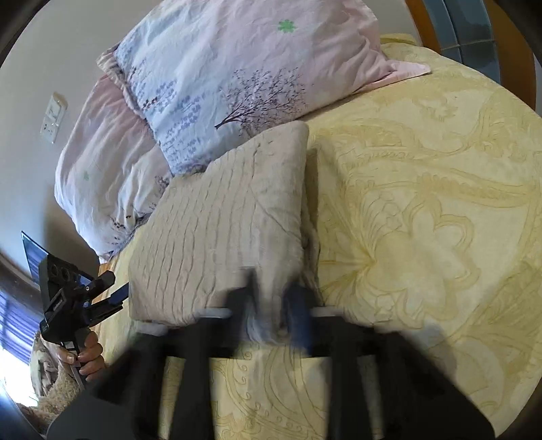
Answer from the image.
The 3D distance between the spot at pixel x=253, y=197 and the spot at pixel x=443, y=172 comes to 6.3 inches.
The yellow bedspread at pixel x=423, y=220 is at a depth of 4.5 inches.
From where the picture was taken, the garment at pixel x=220, y=223 is about 7.0 inches away.
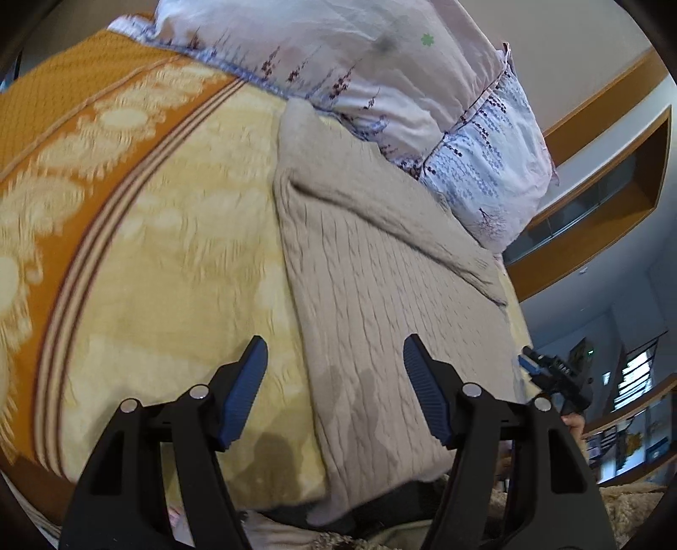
The 3D distance between the spot at pixel x=484, y=292 and the spot at pixel x=380, y=295 comes to 12.0 inches.
The spot at pixel x=228, y=136 is at a depth of 7.2 inches.
From where the picture was taken, the yellow bedspread at pixel x=178, y=262 is about 4.4 inches away.
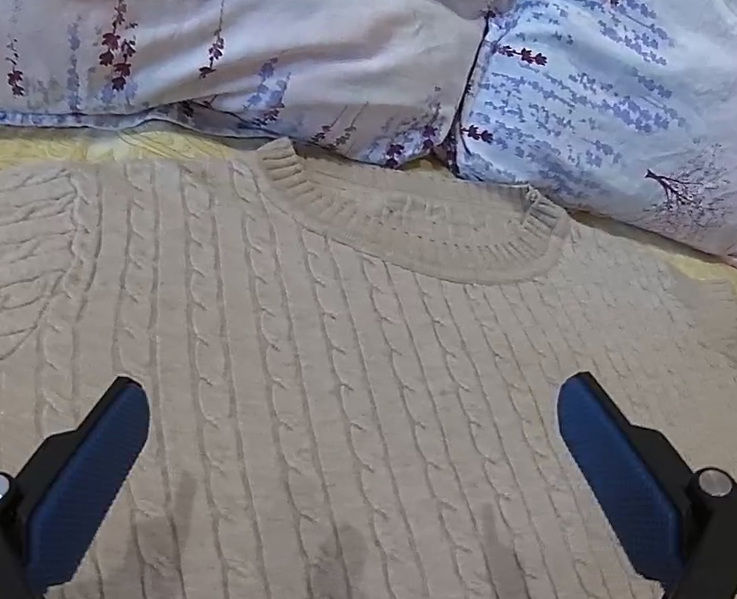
The 3D distance between the spot at pixel x=85, y=561 and the spot at pixel x=721, y=332 comes to 17.0 inches.
The spot at pixel x=85, y=561 is at a depth of 4.7 inches.
From where the picture was taken, the spot at pixel x=721, y=332 is about 13.0 inches away.
